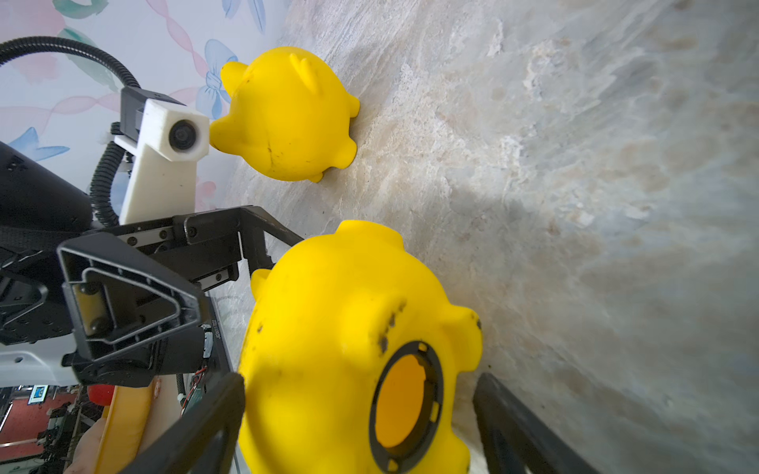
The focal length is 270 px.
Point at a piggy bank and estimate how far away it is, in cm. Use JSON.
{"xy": [286, 122], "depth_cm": 21.4}
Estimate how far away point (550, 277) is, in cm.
12.4
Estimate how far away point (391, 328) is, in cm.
8.9
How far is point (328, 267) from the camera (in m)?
0.102
